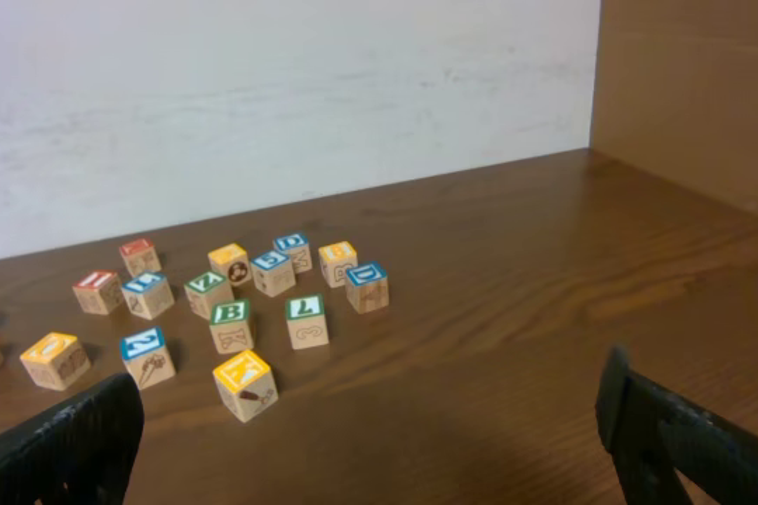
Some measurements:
(1) Would a block dropped immediately to the image-left of the yellow block located at (246,366) crowd the space between the yellow block located at (246,366) and the pale block located at (55,362)?
Solution: yes
(2) Approaching the yellow block located at (246,366) to sweep it over to the pale block located at (55,362): come at it from the right or left, in camera terms?
Solution: right
